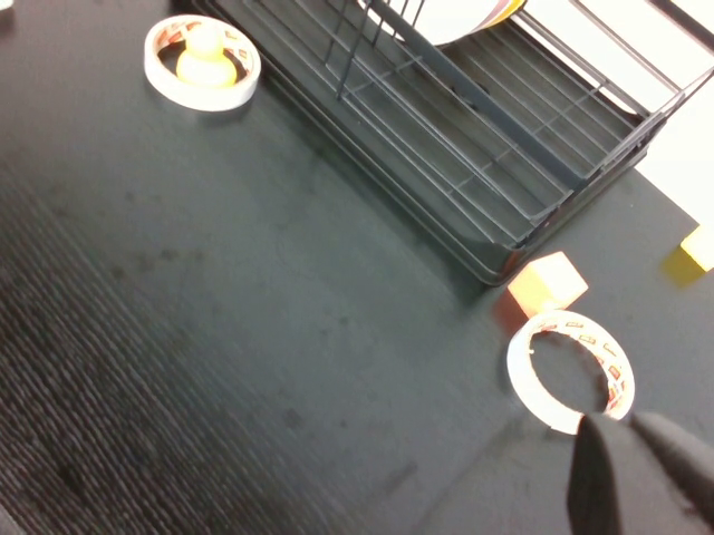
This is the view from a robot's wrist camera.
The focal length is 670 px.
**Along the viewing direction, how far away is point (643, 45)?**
667 millimeters.

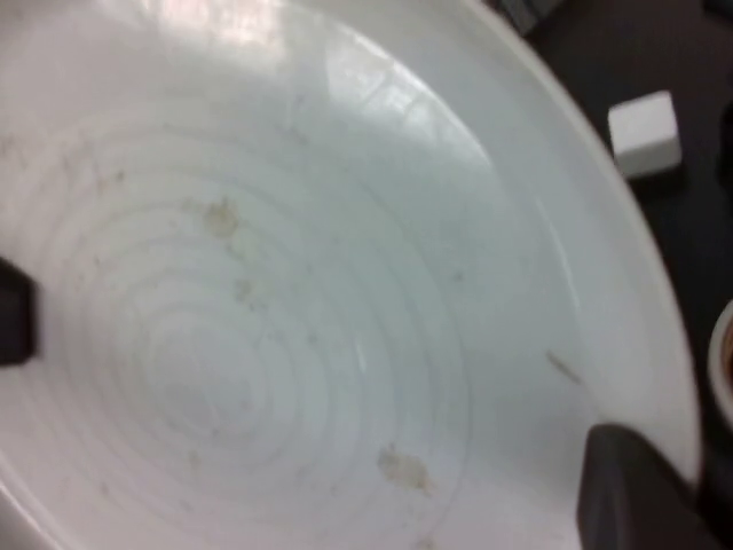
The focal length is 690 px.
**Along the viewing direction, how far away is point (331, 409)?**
143 millimeters.

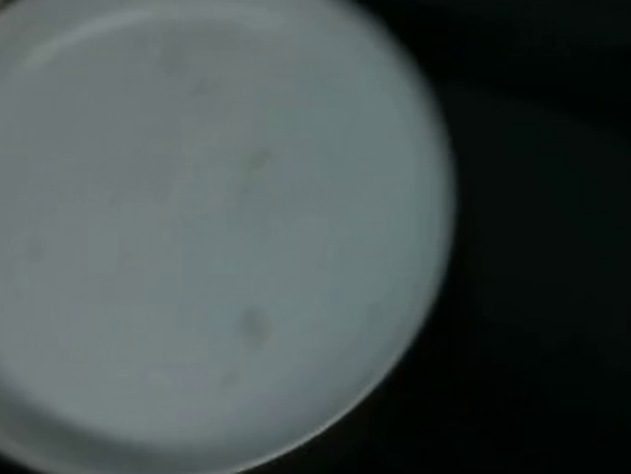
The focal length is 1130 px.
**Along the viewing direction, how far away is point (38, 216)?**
398 millimeters.

